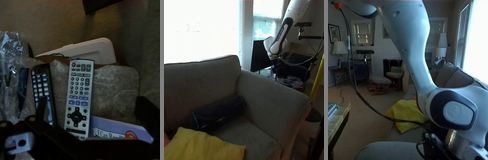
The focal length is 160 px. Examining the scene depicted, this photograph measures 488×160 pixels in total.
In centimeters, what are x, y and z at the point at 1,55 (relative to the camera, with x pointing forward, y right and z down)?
(34.0, -17.1, -5.5)

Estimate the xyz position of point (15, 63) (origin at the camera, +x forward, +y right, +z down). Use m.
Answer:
(0.356, -0.147, -0.037)

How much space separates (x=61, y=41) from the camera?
0.975 m

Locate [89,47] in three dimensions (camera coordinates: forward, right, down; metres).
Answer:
(0.757, 0.040, -0.147)

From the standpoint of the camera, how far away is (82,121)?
0.325 metres

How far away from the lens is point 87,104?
32.4cm

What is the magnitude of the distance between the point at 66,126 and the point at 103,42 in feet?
1.637

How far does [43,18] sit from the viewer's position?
100.6cm

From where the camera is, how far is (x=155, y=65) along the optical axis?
23.0 centimetres

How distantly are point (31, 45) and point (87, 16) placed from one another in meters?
0.397

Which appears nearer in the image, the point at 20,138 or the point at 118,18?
the point at 20,138

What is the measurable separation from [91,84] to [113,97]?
5.2 cm

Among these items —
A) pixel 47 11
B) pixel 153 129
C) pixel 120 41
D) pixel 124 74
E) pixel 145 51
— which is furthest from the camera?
pixel 47 11

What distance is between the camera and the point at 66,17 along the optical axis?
96.3cm

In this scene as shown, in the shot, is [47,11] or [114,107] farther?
[47,11]

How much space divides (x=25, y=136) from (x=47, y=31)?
0.969m

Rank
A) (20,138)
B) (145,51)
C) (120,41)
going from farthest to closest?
(120,41) > (145,51) > (20,138)

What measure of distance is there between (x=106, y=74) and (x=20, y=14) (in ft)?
3.118

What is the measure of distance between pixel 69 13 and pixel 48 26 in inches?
5.98

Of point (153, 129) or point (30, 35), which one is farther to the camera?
point (30, 35)

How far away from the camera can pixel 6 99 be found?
347mm

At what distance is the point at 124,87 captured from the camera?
0.326 m
